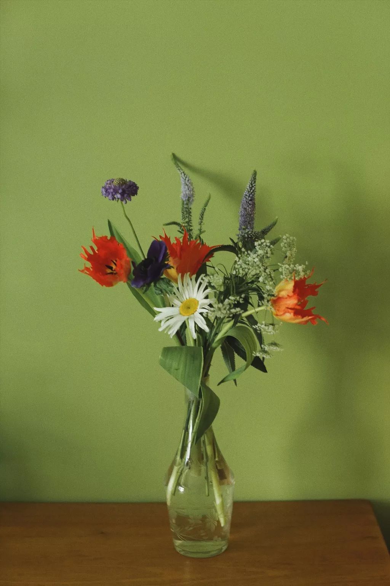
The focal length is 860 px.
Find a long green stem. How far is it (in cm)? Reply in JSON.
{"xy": [214, 476], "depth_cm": 108.7}
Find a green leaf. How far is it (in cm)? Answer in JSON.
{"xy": [137, 259], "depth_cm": 111.3}
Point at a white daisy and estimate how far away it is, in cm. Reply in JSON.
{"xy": [185, 306], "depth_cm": 104.0}
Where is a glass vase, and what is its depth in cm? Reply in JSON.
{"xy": [198, 491], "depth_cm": 108.7}
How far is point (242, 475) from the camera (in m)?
1.26
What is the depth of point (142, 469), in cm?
127.5
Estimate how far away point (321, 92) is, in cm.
120.9
